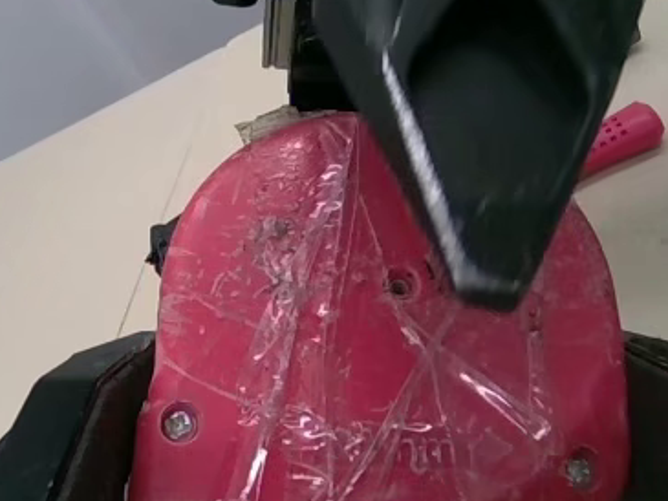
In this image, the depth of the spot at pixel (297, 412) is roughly 0.08 m.
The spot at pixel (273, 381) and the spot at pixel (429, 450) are 0.02 m apart.
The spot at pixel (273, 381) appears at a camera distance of 0.08 m.
